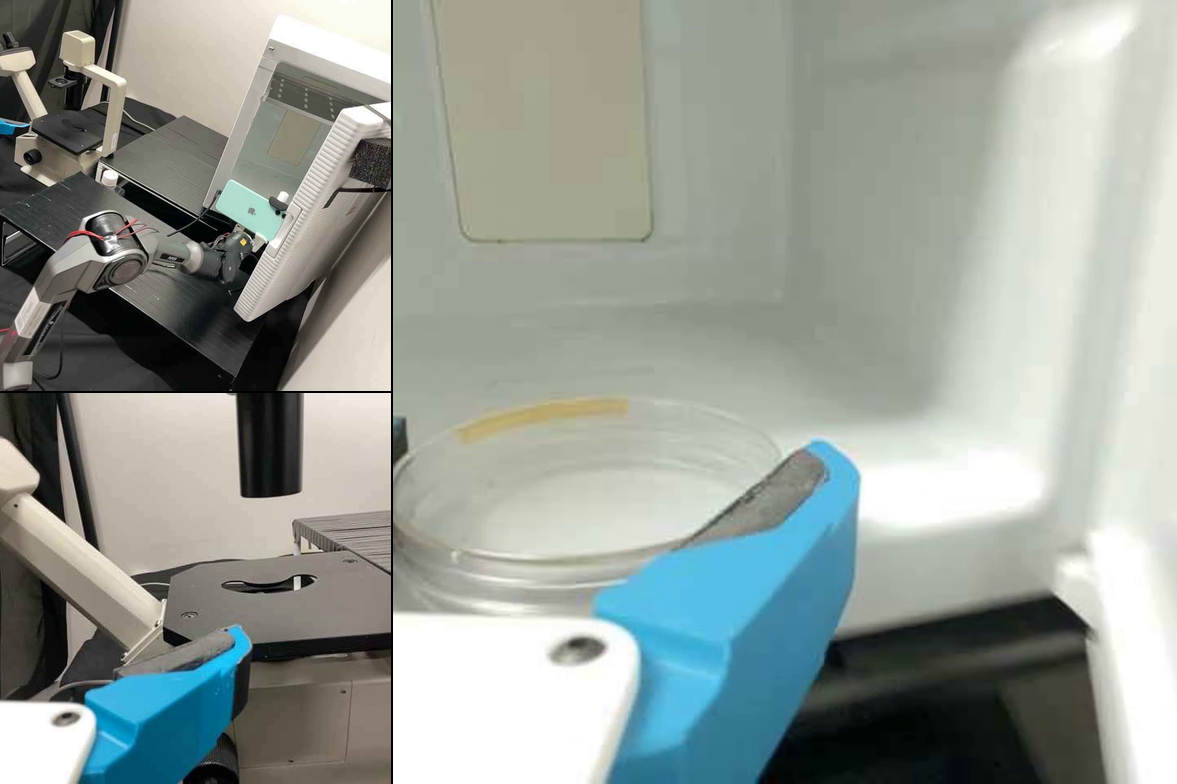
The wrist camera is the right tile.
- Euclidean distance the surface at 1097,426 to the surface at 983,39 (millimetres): 130
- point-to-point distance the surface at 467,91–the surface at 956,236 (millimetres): 270
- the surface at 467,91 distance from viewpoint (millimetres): 382
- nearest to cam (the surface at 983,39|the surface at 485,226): surface at 983,39
